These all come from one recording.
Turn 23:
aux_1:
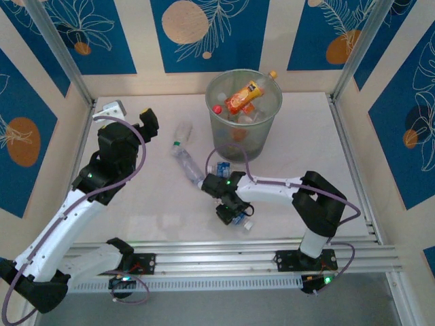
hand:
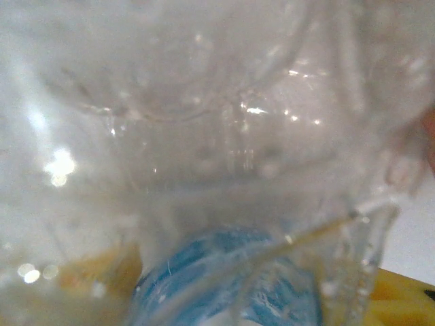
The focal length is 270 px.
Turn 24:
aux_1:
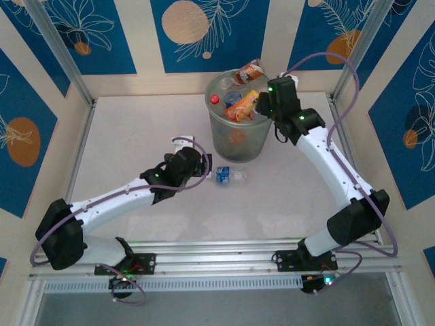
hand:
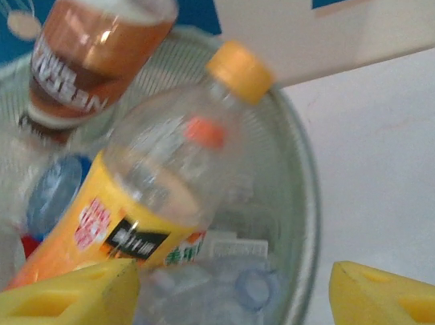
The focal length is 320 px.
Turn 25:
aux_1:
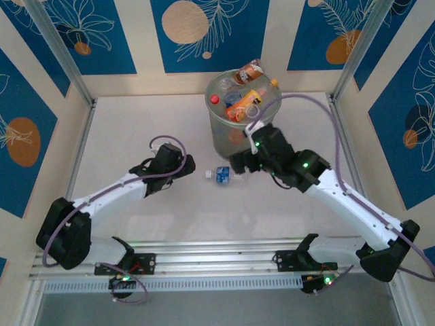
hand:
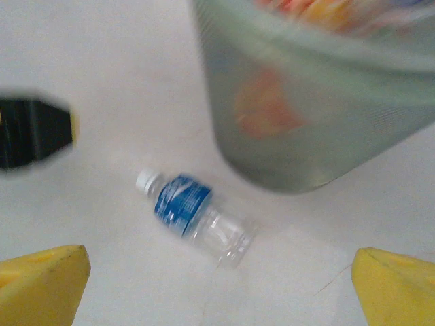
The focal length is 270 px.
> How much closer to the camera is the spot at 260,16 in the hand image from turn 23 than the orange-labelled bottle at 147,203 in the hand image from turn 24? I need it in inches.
2.6
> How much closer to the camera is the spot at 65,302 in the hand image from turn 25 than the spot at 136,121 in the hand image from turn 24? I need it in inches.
2.8
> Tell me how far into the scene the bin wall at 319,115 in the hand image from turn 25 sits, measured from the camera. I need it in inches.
5.9
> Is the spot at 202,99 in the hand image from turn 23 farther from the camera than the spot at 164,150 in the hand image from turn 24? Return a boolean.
False
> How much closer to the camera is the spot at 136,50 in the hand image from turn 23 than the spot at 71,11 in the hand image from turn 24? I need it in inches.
3.4
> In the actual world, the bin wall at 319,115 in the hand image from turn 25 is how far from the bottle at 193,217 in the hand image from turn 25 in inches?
7.8
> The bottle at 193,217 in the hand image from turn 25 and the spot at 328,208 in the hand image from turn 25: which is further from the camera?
spot at 328,208 in the hand image from turn 25
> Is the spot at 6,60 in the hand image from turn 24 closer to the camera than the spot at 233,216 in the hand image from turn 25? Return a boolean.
False
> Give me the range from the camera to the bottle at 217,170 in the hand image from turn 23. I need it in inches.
3.6
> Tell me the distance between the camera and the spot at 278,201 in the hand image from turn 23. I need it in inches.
3.9
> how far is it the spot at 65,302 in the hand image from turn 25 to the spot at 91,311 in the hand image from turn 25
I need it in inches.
11.2
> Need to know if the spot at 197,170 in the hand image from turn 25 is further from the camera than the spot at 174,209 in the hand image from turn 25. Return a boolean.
True
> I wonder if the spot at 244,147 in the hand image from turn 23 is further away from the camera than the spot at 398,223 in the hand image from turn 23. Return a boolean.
False
